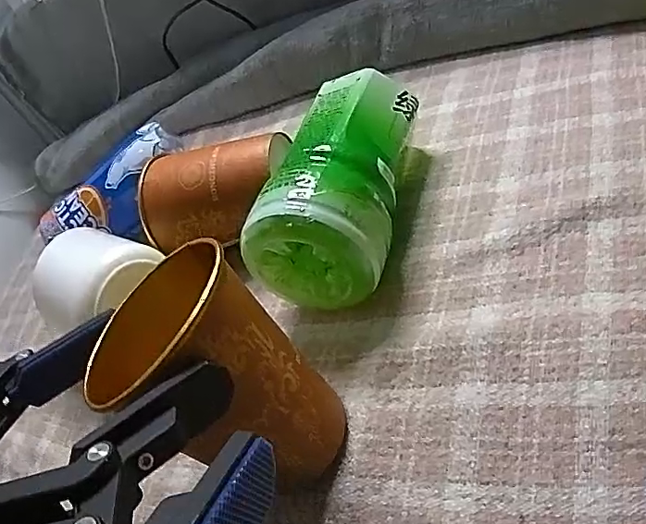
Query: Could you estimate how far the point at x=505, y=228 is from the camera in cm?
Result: 24.8 cm.
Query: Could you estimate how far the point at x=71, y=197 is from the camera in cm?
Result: 41.2 cm.
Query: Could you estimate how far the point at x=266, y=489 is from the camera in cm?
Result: 11.5 cm.
